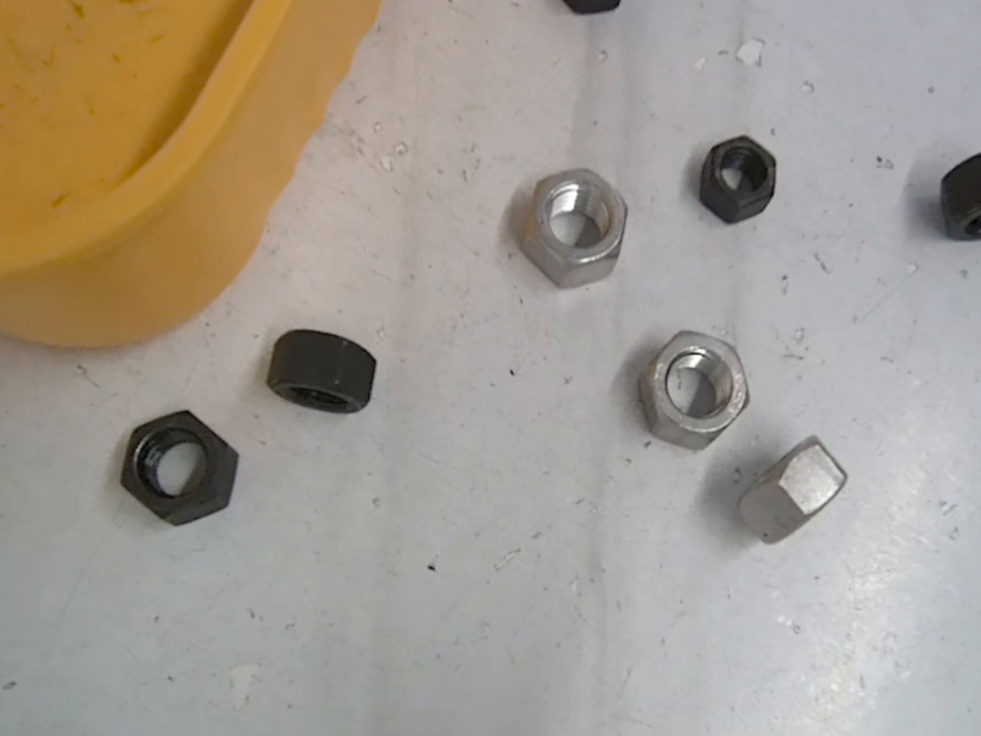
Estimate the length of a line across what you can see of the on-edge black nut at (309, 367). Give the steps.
True span ≈ 2.2 cm
Edges: (270, 358), (373, 384)
Span in the image = √((373 − 270)² + (384 − 358)²) = 106 px
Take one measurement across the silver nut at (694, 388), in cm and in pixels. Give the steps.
True span ≈ 2.8 cm
Edges: (652, 431), (733, 349)
Span in the image = √((733 − 652)² + (431 − 349)²) = 115 px
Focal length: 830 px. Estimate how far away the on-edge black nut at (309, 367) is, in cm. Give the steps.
Depth = focal length × true span ÷ span in the image = 830 × 2.2 ÷ 106 = 17.2 cm
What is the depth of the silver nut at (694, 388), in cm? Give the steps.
Depth = focal length × true span ÷ span in the image = 830 × 2.8 ÷ 115 = 20.2 cm
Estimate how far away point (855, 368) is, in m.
0.216
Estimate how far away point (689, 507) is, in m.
0.203
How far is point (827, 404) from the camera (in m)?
0.213
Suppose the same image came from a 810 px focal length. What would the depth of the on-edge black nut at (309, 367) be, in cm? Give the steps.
Depth = focal length × true span ÷ span in the image = 810 × 2.2 ÷ 106 = 16.8 cm
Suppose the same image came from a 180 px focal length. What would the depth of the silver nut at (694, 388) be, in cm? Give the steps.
Depth = focal length × true span ÷ span in the image = 180 × 2.8 ÷ 115 = 4.4 cm
